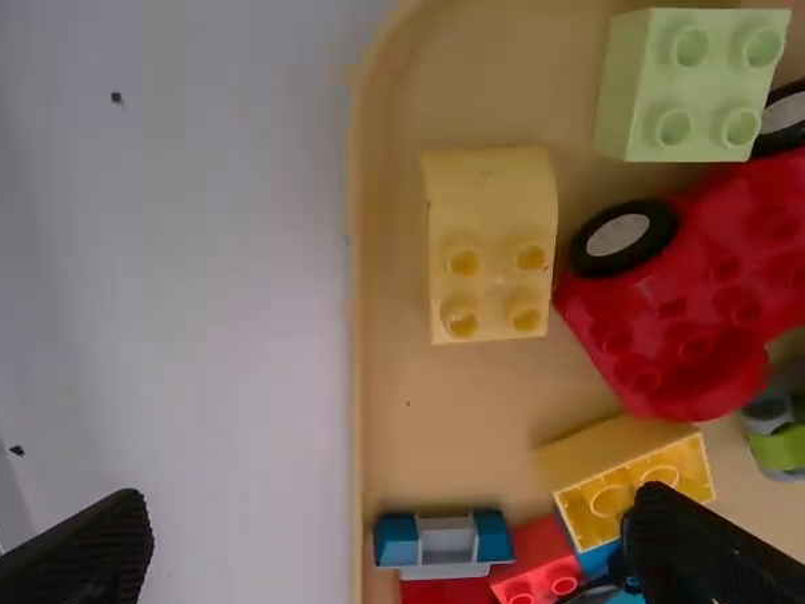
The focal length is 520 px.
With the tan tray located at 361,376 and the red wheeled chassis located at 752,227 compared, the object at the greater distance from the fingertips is the red wheeled chassis.
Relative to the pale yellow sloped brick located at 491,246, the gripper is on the left.
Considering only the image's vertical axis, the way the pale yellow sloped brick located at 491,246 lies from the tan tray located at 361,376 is up.
